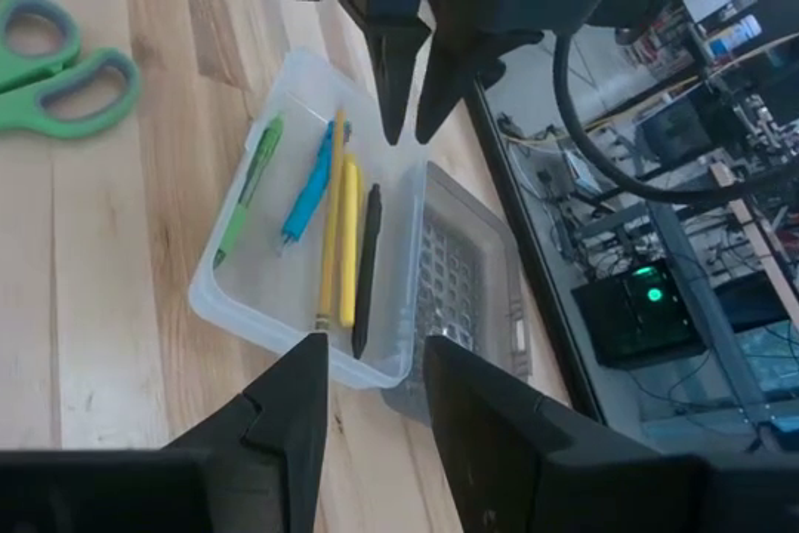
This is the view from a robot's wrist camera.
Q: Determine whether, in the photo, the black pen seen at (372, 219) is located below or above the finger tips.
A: Above.
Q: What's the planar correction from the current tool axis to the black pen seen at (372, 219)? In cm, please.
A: Right: 1.7 centimeters, down: 3.5 centimeters.
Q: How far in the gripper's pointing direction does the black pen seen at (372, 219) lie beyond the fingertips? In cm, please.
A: About 24.8 centimeters.
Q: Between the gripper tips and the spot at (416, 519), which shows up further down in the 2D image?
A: The spot at (416, 519).
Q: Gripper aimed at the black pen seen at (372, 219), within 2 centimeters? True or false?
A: False.
